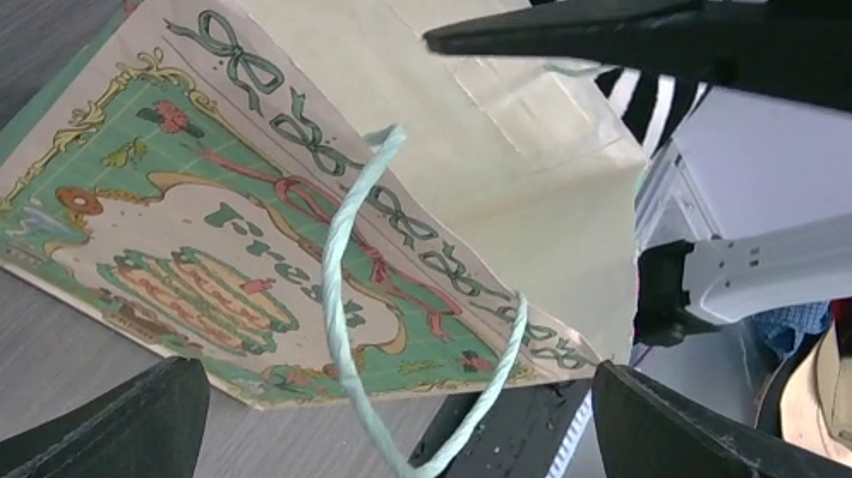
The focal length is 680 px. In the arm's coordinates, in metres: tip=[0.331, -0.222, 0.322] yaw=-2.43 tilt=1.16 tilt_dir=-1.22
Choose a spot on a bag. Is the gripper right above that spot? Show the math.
Bag: at (165, 189)
Where the gripper would land: (64, 387)
Offset right in the picture ≈ -0.017 m (measured in the arm's xy plane; from this camera angle, the point appears right of the landing spot)
Offset up in the picture ≈ 0.065 m
Picture right, in the arm's axes = (cos(yaw), sin(yaw)) = (cos(-2.43), sin(-2.43)) = (-0.757, -0.653)
Picture up, in the arm's axes = (-sin(yaw), cos(yaw)) = (0.653, -0.757)
Move = offset right × picture right + offset up × picture up = -0.017 × (-0.757, -0.653) + 0.065 × (0.653, -0.757) = (0.055, -0.038) m
Target = tip + move = (0.331, -0.222) + (0.055, -0.038) = (0.386, -0.260) m
Length of the move = √(0.055² + (-0.038)²) = 0.067 m
Lined up (within 0.02 m)? 0.067 ≥ 0.02, so no
